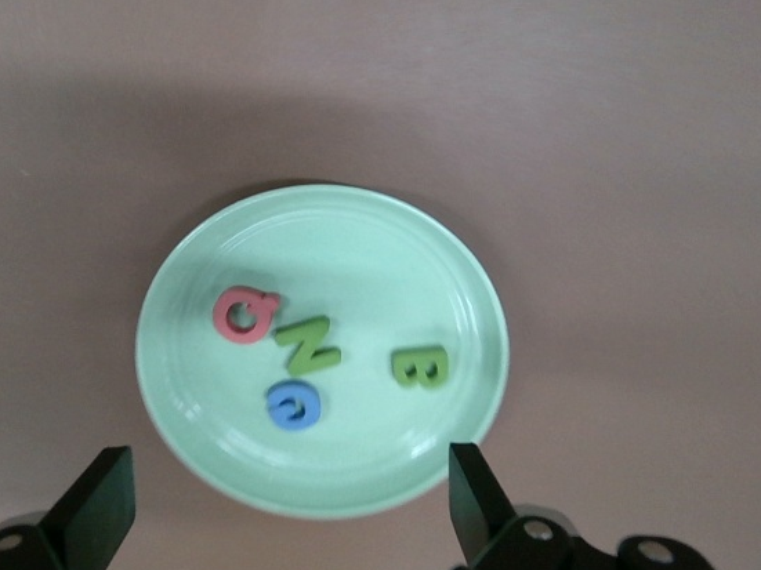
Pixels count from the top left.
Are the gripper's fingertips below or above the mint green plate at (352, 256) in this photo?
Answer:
below
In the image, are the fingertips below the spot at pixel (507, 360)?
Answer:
yes
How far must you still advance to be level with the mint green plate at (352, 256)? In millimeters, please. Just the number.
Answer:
130
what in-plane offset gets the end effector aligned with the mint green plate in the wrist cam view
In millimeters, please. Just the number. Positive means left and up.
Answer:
-26, 47
